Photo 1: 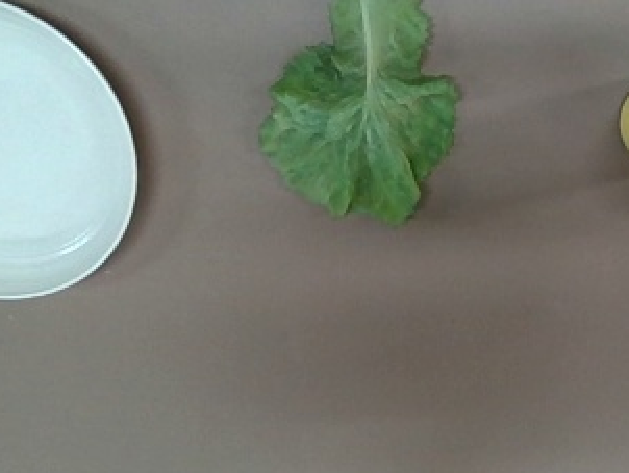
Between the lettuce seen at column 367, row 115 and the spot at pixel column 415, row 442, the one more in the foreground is the lettuce seen at column 367, row 115.
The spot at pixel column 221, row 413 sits 62.3 centimeters from the camera.
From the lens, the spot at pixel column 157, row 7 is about 51.8 centimeters away.
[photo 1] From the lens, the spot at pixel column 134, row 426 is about 63.9 centimeters away.
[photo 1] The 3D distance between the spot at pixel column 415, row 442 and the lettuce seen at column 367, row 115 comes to 25.7 centimeters.
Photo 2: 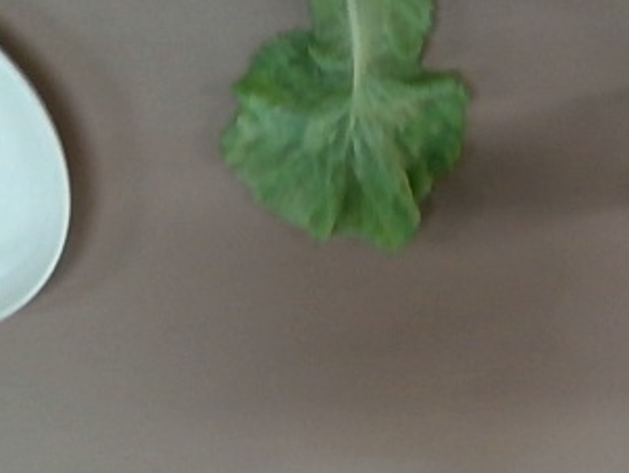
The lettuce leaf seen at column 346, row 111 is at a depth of 40.0 centimeters.
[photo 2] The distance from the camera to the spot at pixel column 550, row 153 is 41.2 centimeters.
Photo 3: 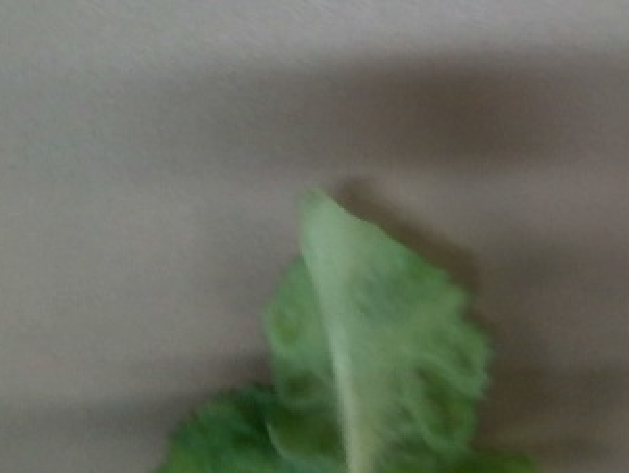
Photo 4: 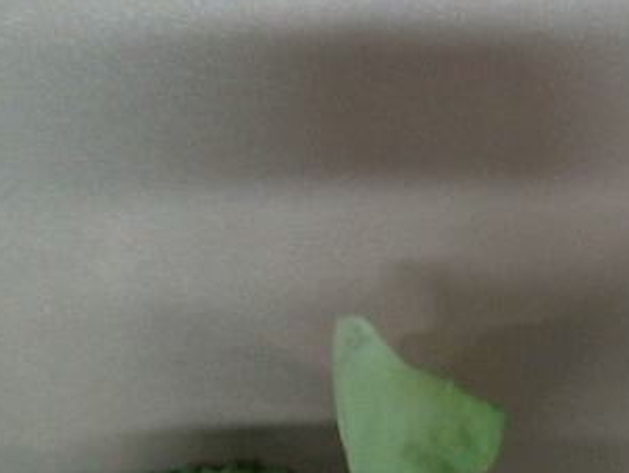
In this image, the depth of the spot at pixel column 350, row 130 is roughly 15.4 centimeters.
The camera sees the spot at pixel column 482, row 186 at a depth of 15.3 centimeters.
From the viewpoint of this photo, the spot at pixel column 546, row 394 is 16.3 centimeters away.
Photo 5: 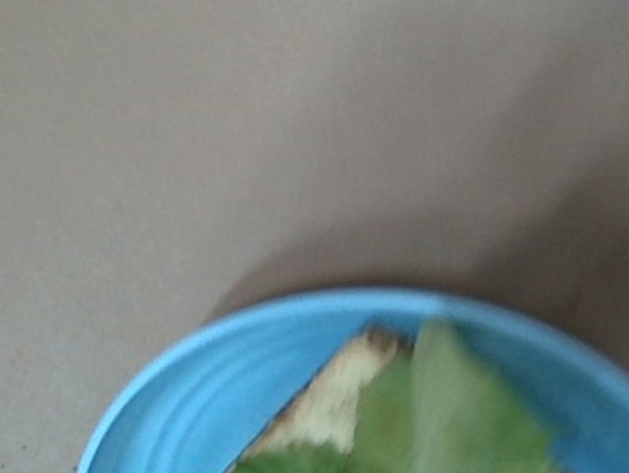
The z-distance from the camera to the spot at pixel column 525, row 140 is 20.8 centimeters.
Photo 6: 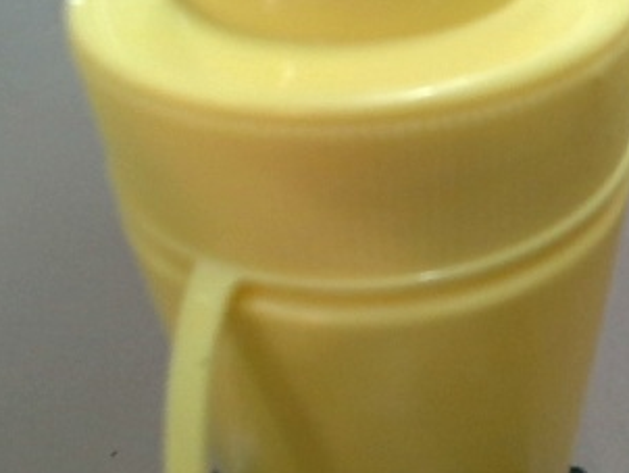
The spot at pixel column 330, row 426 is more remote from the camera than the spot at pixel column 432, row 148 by 2.2 centimeters.
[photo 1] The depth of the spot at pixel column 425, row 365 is 58.2 centimeters.
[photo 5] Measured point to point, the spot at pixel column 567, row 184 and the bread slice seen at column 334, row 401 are 8.9 centimeters apart.
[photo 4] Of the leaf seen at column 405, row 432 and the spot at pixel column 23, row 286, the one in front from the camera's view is the leaf seen at column 405, row 432.
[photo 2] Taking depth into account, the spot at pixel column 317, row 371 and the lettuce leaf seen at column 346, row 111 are 17.3 centimeters apart.
